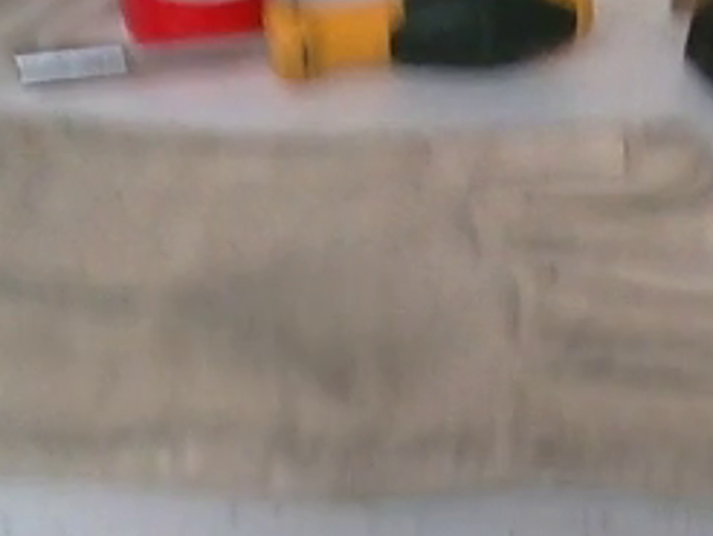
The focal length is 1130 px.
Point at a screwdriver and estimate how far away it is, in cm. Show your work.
Position in the image: (462, 18)
Endpoints: (302, 0), (307, 81)
Apparent size = √((307 − 302)² + (81 − 0)²) = 81 px
Physical size ≈ 2.5 cm
Distance from the camera = focal length × physical size ÷ apparent size = 1130 × 2.5 ÷ 81 = 34.9 cm
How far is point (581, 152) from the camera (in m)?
0.323
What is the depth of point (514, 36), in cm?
36.5
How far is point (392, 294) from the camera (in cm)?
28.2
